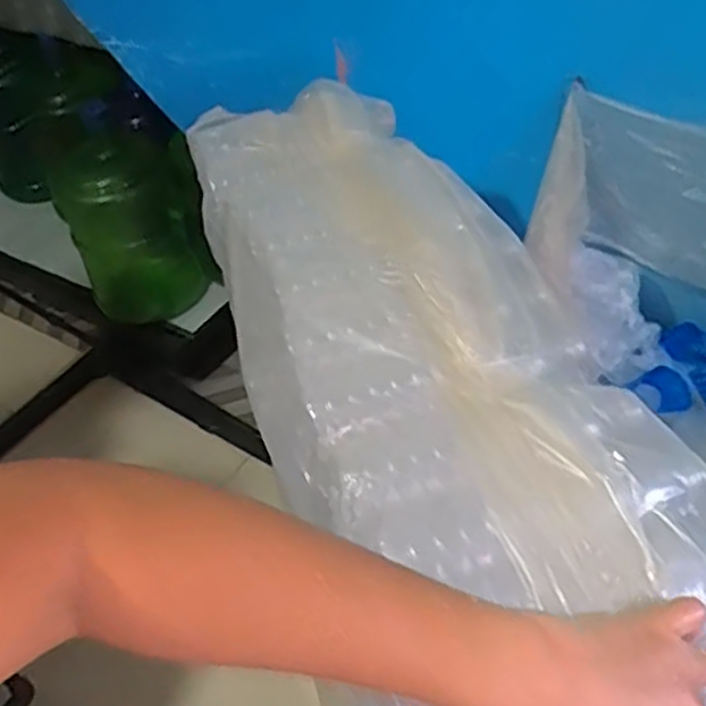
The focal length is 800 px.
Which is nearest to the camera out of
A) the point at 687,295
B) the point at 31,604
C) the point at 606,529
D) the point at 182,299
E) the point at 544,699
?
the point at 31,604

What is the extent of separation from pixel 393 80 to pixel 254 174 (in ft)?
1.345

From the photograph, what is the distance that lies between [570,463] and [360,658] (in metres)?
0.194

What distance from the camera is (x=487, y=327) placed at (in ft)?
1.795

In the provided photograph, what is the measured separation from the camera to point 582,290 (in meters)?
0.880

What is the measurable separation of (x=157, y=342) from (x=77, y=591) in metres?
1.677

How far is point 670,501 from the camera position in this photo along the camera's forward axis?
0.459m

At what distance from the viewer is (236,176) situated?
748 mm

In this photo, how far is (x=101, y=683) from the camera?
48.02 inches

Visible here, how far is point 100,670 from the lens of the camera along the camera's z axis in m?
1.222

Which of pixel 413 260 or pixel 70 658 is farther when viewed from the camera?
pixel 70 658

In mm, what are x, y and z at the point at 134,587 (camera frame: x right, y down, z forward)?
(-86, 92, 307)

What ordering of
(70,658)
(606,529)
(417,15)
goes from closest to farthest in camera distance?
(606,529)
(417,15)
(70,658)

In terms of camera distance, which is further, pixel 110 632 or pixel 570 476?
pixel 570 476

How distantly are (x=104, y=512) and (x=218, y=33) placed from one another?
1.042 metres

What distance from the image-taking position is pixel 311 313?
0.584m

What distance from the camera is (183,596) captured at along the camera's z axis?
0.316 metres

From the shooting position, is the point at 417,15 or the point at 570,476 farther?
the point at 417,15

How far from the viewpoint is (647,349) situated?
94.1 centimetres

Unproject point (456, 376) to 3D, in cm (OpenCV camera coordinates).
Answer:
(6.8, 1.6, 52.6)

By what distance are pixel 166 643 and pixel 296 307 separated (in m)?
0.311

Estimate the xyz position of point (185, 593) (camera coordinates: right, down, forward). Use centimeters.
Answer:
(-6.8, 9.8, 31.7)

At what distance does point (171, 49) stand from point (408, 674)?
1121 millimetres
